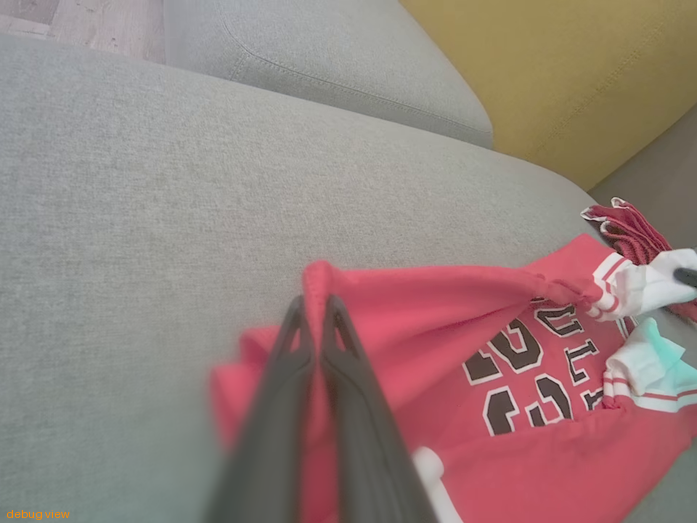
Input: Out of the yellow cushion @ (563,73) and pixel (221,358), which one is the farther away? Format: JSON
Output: {"estimate": "yellow cushion @ (563,73)"}
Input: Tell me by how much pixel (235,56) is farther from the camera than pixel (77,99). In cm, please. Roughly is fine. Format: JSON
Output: {"estimate_cm": 25}
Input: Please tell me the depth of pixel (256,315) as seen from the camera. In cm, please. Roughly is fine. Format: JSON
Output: {"estimate_cm": 17}
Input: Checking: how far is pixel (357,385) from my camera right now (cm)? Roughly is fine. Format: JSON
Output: {"estimate_cm": 7}
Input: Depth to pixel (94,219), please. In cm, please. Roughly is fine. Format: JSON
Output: {"estimate_cm": 16}
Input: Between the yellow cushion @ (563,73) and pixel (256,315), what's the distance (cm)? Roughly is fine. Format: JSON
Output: {"estimate_cm": 76}
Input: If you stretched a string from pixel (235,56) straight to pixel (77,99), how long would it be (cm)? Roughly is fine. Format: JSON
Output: {"estimate_cm": 29}
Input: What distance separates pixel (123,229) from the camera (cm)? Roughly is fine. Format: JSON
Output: {"estimate_cm": 16}
